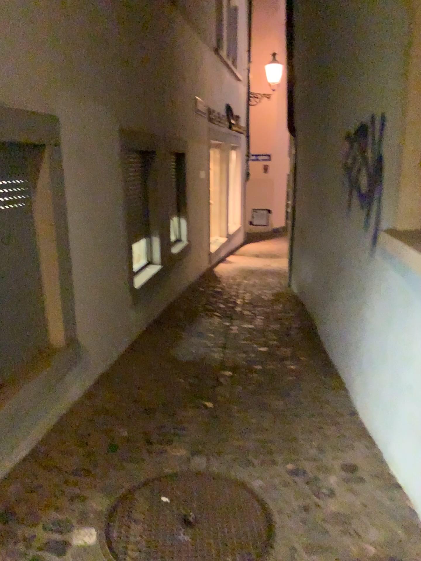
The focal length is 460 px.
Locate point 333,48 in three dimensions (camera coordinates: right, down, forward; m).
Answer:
(1.02, -1.86, 3.83)

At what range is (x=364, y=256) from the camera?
2.97 metres

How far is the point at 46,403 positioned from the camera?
2.44 metres

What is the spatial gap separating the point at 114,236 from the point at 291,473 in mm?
2003

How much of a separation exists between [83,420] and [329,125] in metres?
3.22

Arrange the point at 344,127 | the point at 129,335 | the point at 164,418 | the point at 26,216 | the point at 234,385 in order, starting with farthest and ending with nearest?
the point at 129,335, the point at 344,127, the point at 234,385, the point at 164,418, the point at 26,216

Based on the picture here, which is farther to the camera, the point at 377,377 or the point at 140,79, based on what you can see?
the point at 140,79

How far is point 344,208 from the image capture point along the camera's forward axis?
364cm

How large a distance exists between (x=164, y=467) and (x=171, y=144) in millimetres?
3497

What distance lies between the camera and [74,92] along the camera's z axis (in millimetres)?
2672

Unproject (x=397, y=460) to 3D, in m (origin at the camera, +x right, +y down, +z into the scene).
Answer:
(0.90, 0.89, 2.23)

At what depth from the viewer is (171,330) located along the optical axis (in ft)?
14.7

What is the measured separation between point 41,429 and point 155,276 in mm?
2255

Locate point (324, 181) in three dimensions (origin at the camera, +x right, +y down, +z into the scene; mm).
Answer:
(1117, -899, 4512)

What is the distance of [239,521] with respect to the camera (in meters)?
1.96

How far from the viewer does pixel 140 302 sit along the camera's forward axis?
13.3 feet

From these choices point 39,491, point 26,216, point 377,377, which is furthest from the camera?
point 377,377

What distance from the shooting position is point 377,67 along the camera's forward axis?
8.81 feet

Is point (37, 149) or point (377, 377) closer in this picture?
point (37, 149)

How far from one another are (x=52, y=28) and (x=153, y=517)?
2.42 metres

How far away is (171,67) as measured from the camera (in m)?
4.75

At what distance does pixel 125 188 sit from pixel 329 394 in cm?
213
